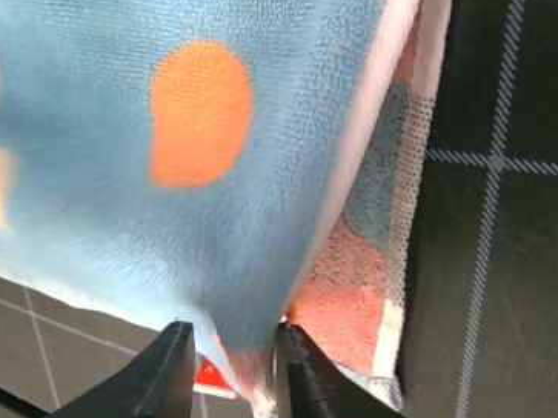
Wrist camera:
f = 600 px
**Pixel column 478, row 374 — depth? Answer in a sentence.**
Pixel column 478, row 374 has a depth from the camera of 17.4 centimeters.

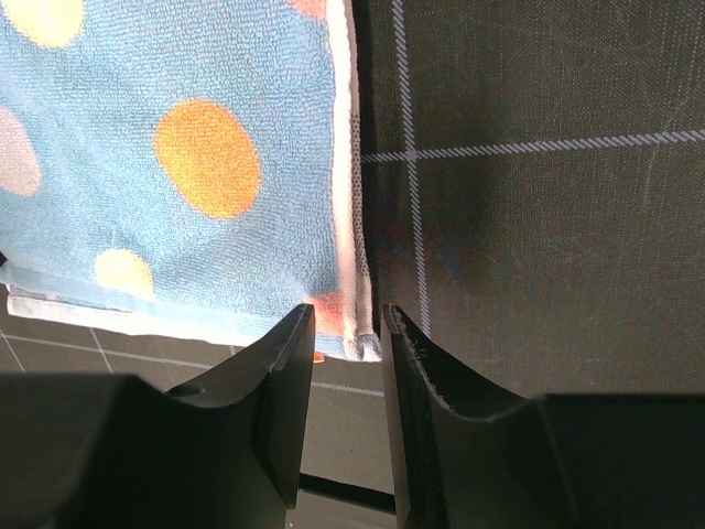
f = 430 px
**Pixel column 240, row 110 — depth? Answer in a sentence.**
Pixel column 240, row 110 has a depth from the camera of 15.6 centimeters.

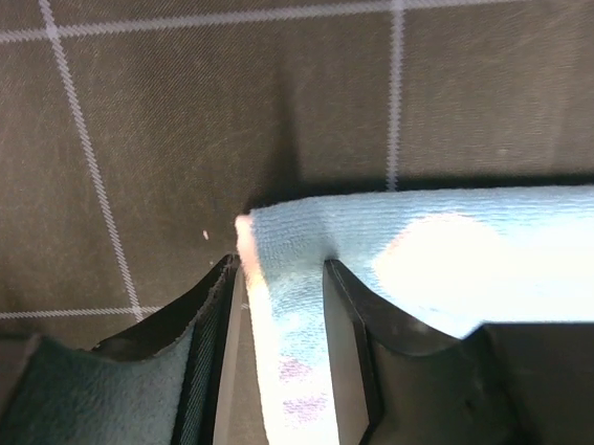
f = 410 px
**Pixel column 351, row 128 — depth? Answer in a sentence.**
Pixel column 351, row 128 has a depth from the camera of 13.5 centimeters.

